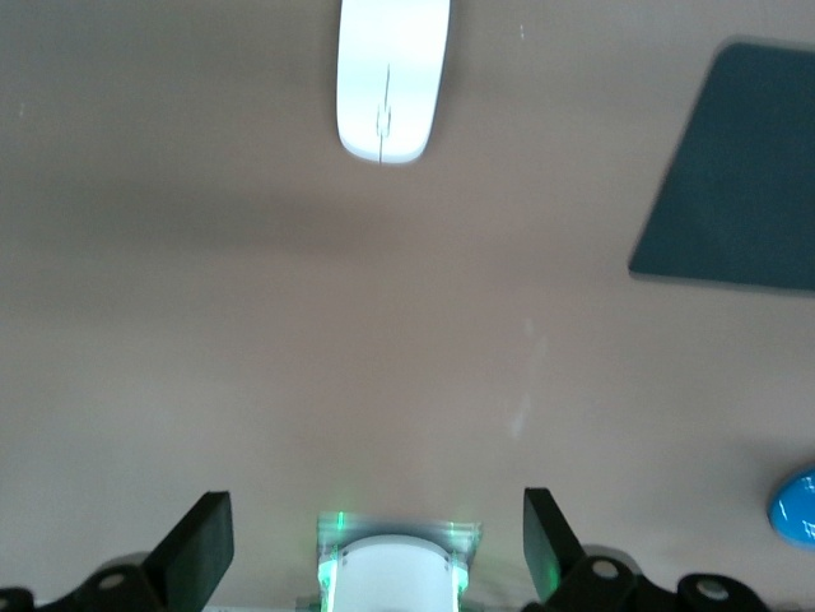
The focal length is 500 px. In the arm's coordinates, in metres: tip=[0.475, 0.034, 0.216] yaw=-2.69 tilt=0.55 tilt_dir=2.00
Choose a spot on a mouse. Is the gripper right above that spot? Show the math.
Mouse: at (391, 47)
Going straight down, the gripper lands at: (398, 212)
Offset right in the image ≈ 0.001 m
Offset up in the image ≈ 0.104 m
Image right, in the arm's axes = (cos(yaw), sin(yaw)) = (cos(-2.69), sin(-2.69)) = (-0.900, -0.436)
Image up, in the arm's axes = (-sin(yaw), cos(yaw)) = (0.436, -0.900)
Move = offset right × image right + offset up × image up = 0.001 × (-0.900, -0.436) + 0.104 × (0.436, -0.900) = (0.044, -0.094) m
Goal = tip + move = (0.475, 0.034) + (0.044, -0.094) = (0.519, -0.060) m
Distance to move = √(0.044² + (-0.094)²) = 0.104 m
Lined up (within 0.02 m)? 0.104 ≥ 0.02, so no
